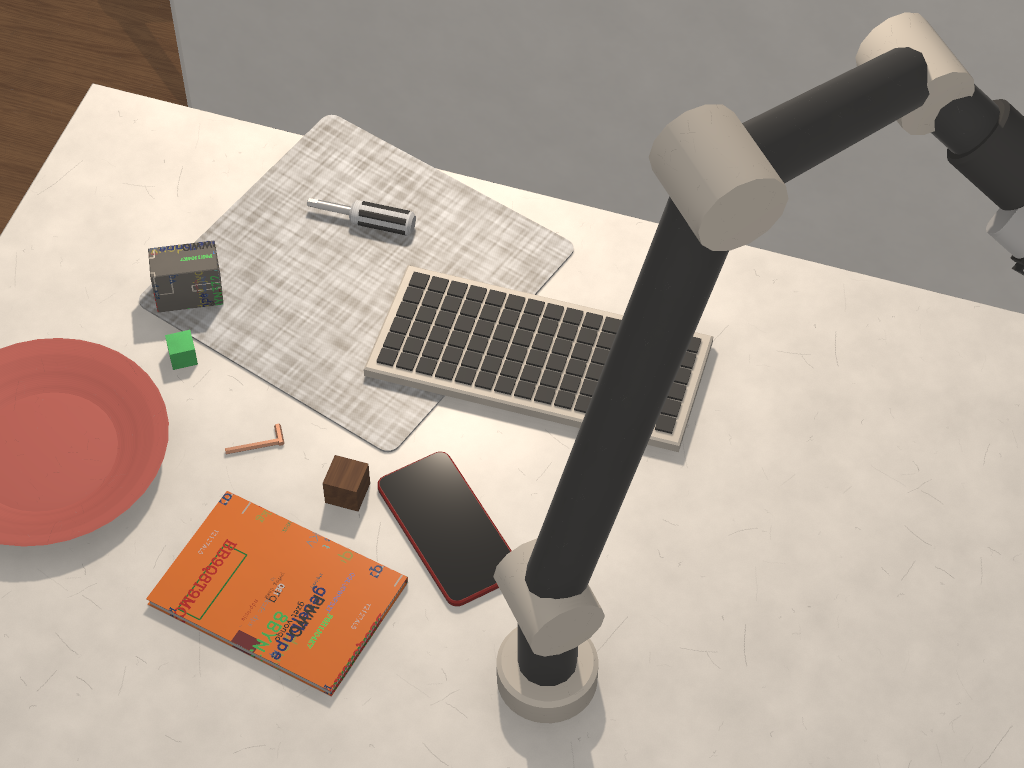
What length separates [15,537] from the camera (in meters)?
1.951

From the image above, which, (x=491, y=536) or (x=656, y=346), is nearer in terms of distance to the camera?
(x=656, y=346)

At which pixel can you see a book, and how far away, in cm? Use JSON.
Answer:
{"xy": [278, 592], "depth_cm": 192.8}

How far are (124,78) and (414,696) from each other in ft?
6.424

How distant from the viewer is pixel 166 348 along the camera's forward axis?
209.7 cm

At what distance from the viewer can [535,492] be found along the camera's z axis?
2001mm

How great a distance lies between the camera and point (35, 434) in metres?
2.035

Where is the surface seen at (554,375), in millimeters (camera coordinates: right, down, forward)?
(39, -8, 2053)

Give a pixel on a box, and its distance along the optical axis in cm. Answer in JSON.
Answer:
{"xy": [185, 276], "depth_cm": 208.2}

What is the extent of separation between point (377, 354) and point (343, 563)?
0.736 feet

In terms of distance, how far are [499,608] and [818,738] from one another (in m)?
0.294

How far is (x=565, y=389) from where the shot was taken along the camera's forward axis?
80.51 inches

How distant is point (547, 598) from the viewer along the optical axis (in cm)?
174.0

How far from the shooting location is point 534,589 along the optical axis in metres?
1.743

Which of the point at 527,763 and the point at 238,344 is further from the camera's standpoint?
the point at 238,344

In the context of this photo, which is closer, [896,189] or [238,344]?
[238,344]

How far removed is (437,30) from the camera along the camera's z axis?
238.6cm

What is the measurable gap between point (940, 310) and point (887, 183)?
0.267 metres

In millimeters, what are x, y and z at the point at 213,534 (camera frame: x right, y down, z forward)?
(-263, 132, 1963)
